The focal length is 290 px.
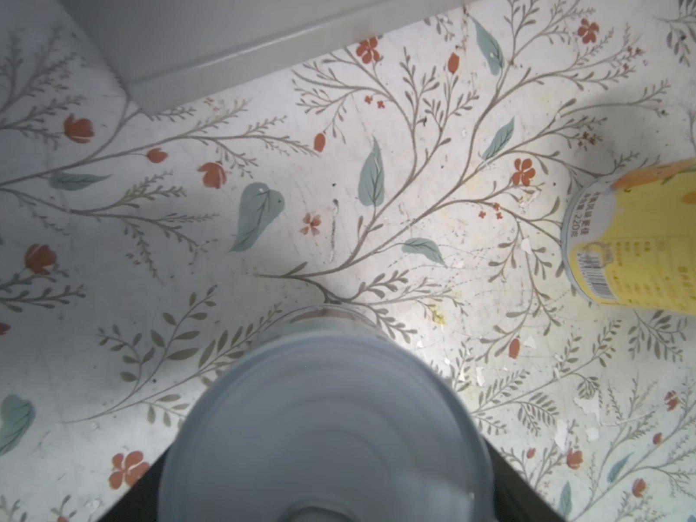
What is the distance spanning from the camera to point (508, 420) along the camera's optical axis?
177mm

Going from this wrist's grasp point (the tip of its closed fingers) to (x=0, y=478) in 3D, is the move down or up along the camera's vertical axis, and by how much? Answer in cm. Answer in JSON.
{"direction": "down", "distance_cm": 3.4}

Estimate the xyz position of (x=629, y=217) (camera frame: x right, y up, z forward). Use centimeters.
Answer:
(13.5, 2.0, 15.2)

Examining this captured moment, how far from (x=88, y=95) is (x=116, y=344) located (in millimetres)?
100

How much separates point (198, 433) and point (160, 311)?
84 millimetres

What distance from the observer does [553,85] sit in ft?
0.588

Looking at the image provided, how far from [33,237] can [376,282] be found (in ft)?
0.498

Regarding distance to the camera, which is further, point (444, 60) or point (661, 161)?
point (661, 161)

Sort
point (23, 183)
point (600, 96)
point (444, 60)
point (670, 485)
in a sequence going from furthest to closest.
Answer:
point (670, 485)
point (600, 96)
point (444, 60)
point (23, 183)

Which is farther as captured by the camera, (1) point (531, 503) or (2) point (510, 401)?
(2) point (510, 401)

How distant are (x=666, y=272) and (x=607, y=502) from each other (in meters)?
0.152

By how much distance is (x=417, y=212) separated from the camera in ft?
0.521

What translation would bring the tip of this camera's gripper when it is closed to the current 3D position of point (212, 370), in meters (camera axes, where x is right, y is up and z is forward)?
(-0.056, 0.003, 0.039)

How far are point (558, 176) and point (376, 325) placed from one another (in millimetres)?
136

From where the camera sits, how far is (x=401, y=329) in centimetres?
15.8

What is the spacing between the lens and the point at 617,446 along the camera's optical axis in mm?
199

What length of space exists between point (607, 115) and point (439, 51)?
115 mm

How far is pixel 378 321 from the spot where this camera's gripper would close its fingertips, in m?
0.068

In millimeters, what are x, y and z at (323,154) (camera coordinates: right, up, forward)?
(-13, 49, 144)

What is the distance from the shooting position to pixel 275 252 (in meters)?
0.139

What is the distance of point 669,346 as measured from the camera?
8.20 inches

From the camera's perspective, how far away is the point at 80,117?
116 millimetres

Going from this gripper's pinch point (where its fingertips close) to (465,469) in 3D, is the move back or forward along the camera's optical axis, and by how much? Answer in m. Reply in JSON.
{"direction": "back", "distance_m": 0.026}

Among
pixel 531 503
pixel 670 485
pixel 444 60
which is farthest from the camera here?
pixel 670 485

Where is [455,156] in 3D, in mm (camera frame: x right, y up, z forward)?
(57, 53, 164)

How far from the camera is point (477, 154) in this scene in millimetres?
167

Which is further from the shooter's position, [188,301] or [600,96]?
[600,96]
